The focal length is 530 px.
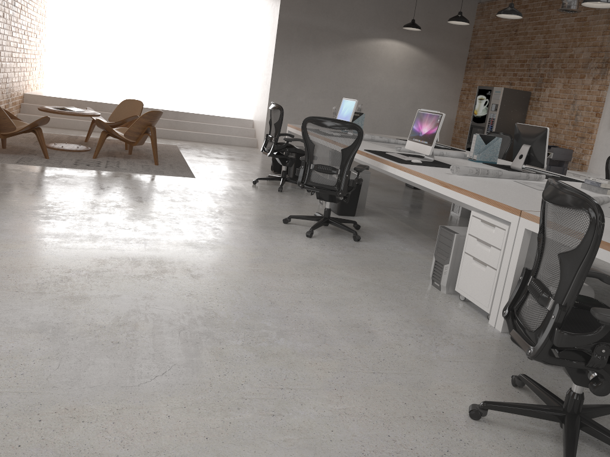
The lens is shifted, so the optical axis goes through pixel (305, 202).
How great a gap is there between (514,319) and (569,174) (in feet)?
21.7

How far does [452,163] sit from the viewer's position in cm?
541

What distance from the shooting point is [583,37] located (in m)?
8.48

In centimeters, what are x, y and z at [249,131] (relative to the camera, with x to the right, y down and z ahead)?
(-118, -149, 1114)

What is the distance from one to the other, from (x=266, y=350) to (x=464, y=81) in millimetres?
10047

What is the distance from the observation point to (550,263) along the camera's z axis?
2142 mm

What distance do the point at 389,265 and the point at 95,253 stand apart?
2251 mm

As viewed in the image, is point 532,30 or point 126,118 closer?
point 126,118

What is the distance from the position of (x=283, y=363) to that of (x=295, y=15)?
8.65 m

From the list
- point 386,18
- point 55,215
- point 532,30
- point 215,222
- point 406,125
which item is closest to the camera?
point 55,215

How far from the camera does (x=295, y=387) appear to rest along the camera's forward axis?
236cm

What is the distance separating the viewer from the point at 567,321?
229cm

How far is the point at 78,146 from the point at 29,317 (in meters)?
5.61

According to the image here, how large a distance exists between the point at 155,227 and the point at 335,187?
160cm

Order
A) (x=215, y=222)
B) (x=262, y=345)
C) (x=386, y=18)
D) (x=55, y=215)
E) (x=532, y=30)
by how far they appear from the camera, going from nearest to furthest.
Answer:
(x=262, y=345) → (x=55, y=215) → (x=215, y=222) → (x=532, y=30) → (x=386, y=18)

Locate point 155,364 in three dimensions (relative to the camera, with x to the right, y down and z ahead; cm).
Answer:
(-67, 74, 239)

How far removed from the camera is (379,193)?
24.9 feet

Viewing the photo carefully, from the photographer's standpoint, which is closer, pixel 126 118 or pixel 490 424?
pixel 490 424

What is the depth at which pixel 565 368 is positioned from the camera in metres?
2.11

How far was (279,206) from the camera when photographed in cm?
587

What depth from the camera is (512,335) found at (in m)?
2.19

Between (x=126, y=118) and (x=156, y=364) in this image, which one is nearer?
(x=156, y=364)

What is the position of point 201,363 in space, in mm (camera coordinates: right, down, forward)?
(-482, 750, 2448)
